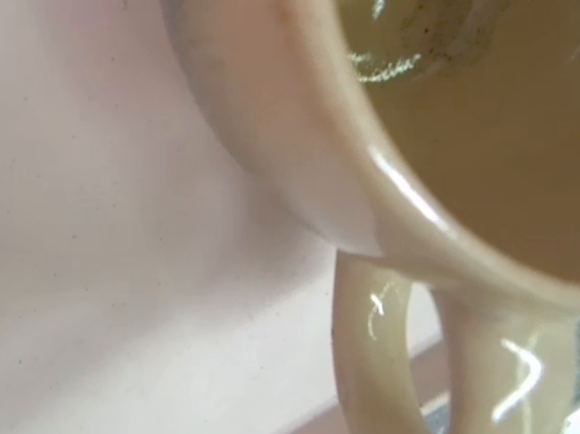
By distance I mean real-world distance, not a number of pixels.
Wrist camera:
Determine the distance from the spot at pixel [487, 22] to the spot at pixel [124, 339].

4.5 inches.

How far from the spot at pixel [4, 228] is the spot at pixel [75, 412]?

1.9 inches.

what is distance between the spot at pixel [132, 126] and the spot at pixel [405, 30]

2.7 inches.

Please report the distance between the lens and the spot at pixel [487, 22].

5.8 inches.

